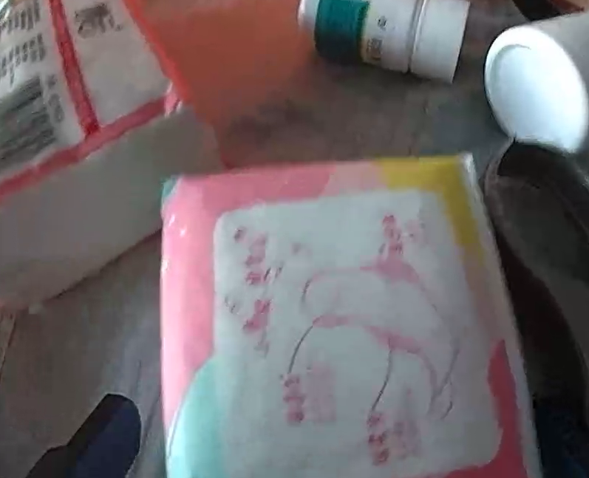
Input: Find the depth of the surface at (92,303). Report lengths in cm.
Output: 13.3 cm
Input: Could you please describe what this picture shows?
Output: A slightly blurry close-up shows several items lying on a greyish surface, including colourful plastic-wrapped packages and white containers.
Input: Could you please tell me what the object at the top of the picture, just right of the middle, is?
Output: It is a small white bottle with a partly green label, lying on its side.
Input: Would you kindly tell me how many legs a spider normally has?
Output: Eight legs.
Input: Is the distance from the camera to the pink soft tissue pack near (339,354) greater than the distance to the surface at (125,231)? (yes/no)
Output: no
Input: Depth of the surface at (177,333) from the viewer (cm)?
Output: 8.8 cm
